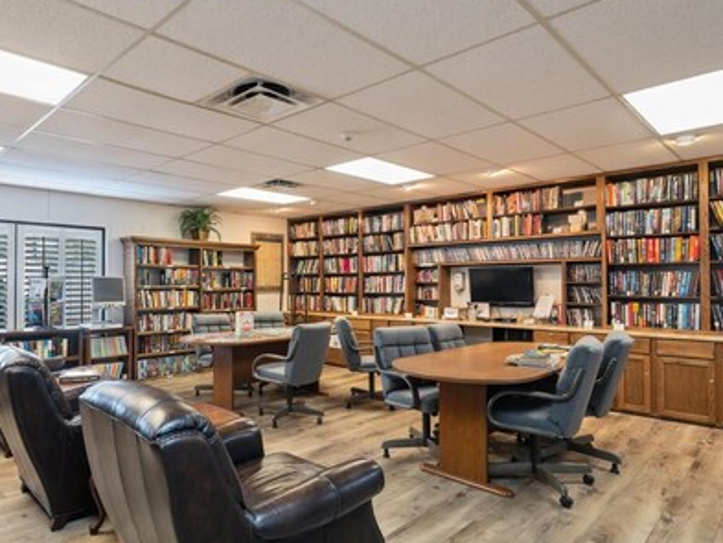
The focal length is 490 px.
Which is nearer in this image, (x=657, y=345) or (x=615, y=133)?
(x=615, y=133)

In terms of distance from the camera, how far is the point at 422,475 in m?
3.46

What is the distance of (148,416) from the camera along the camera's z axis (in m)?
1.33

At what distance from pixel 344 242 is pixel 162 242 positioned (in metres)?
2.90

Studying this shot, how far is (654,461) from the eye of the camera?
13.1ft

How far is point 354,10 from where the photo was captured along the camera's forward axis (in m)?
2.15

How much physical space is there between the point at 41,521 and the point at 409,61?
3214mm

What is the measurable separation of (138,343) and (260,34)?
5175mm

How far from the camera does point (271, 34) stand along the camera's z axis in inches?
90.2

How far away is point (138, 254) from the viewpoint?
6299mm

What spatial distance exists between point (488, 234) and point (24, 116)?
17.3 ft

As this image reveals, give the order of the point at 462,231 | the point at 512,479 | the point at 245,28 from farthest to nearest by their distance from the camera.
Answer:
the point at 462,231 → the point at 512,479 → the point at 245,28

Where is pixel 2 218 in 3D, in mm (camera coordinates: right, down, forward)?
(-4208, -626, 5181)

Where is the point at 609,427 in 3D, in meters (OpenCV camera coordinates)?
(2.15, 1.41, 4.85)

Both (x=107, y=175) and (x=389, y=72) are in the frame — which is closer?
(x=389, y=72)

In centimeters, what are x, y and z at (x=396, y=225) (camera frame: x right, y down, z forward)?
(44, -68, 758)

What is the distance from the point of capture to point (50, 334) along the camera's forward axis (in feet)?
17.2

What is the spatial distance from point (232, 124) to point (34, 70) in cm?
134

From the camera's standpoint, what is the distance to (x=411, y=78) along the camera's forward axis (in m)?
2.92

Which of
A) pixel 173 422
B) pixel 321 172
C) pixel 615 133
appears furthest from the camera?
pixel 321 172

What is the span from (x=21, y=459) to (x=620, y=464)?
3952 millimetres

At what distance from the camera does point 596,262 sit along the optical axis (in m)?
5.91

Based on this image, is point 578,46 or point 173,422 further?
point 578,46
